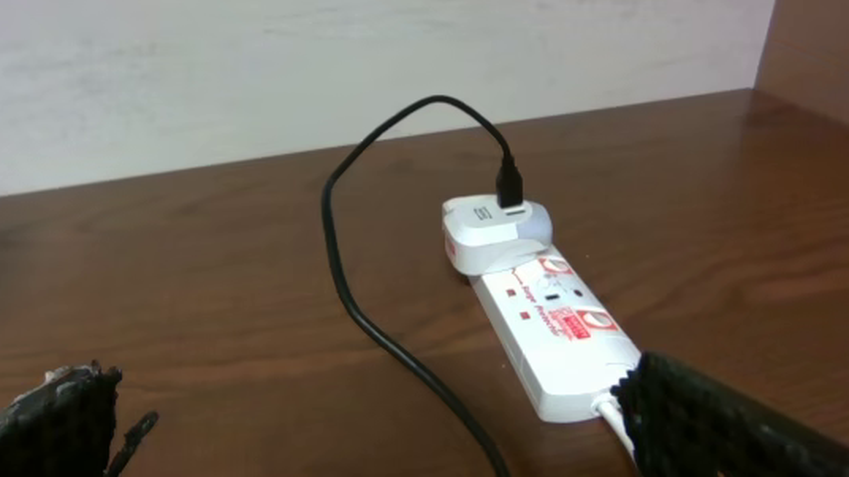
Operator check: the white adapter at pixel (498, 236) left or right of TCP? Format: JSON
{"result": "right"}
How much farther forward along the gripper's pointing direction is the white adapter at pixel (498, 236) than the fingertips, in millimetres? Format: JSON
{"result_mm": 232}
